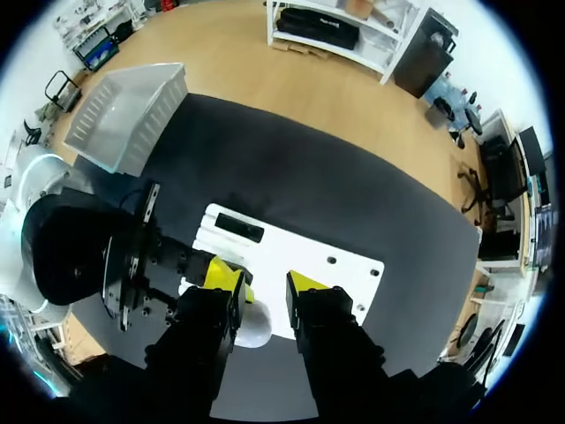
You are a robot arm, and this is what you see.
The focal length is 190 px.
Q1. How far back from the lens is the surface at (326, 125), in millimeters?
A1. 1151 millimeters.

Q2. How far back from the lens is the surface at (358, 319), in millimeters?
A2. 238 millimeters.

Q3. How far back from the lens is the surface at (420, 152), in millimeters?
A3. 1138 millimeters.

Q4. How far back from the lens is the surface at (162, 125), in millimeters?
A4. 300 millimeters.

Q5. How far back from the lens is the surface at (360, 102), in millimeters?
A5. 1207 millimeters.

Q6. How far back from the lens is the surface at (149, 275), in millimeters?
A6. 256 millimeters.

